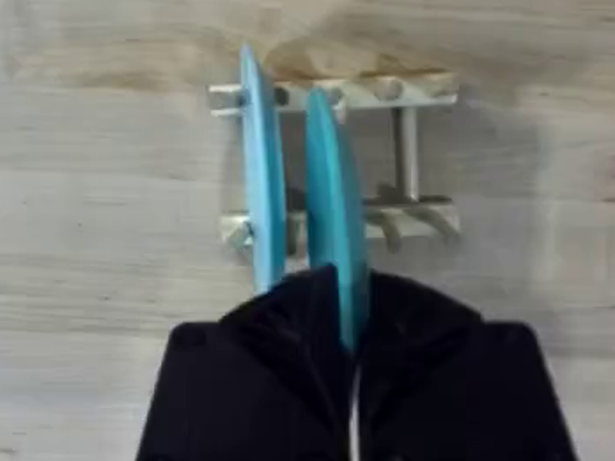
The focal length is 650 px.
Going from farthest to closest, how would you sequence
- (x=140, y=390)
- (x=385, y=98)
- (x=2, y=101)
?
(x=140, y=390) > (x=2, y=101) > (x=385, y=98)

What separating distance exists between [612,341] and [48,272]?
0.32 m

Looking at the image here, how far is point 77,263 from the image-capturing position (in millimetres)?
366

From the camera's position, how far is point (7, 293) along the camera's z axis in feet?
1.22

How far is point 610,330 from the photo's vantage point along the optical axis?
1.193 feet

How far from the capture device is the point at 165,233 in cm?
36.1

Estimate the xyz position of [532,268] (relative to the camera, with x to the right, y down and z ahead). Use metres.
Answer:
(0.127, 0.022, 0.358)

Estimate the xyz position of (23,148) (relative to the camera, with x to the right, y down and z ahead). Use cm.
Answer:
(-15.0, -4.4, 35.5)

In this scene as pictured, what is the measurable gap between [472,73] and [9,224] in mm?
262

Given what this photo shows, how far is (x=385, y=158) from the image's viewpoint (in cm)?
34.9

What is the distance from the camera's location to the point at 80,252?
36.5 centimetres

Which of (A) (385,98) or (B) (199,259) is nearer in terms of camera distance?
(A) (385,98)

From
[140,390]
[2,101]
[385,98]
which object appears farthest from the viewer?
[140,390]

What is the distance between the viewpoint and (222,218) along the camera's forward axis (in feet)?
1.16

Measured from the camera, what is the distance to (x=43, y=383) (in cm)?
38.0

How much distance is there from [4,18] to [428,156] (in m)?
0.23

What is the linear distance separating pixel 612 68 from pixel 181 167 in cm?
23.6

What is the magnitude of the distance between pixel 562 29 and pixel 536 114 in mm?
46

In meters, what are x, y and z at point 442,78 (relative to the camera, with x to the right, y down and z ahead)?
(0.069, -0.078, 0.330)

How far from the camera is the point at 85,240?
36.4 centimetres

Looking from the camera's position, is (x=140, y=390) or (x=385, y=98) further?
(x=140, y=390)

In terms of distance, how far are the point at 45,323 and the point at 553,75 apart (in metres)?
0.31
